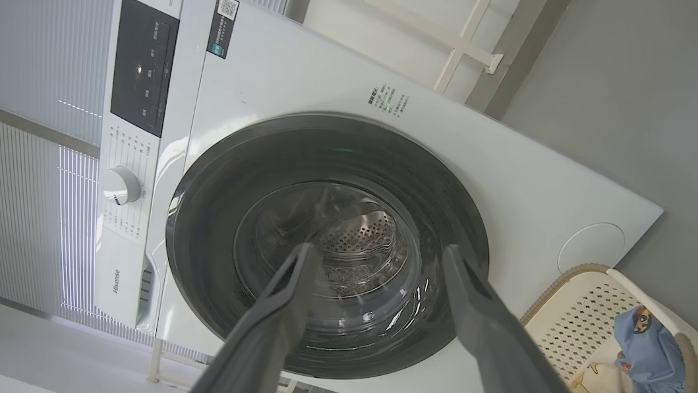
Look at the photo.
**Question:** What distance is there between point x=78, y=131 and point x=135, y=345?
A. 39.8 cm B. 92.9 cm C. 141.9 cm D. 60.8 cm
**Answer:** B. 92.9 cm

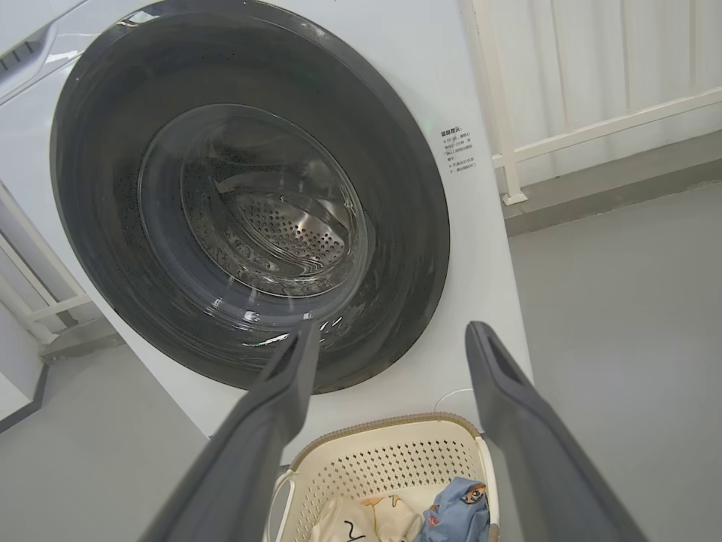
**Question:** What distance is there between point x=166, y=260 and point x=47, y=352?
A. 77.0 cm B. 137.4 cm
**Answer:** B. 137.4 cm

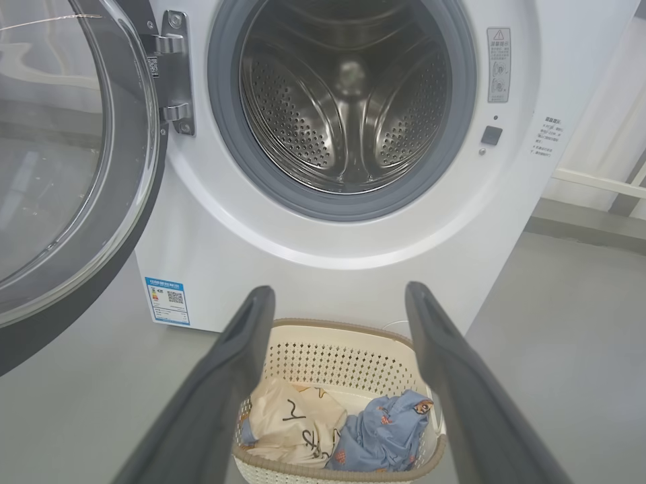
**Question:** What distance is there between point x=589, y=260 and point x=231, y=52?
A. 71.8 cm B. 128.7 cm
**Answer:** B. 128.7 cm

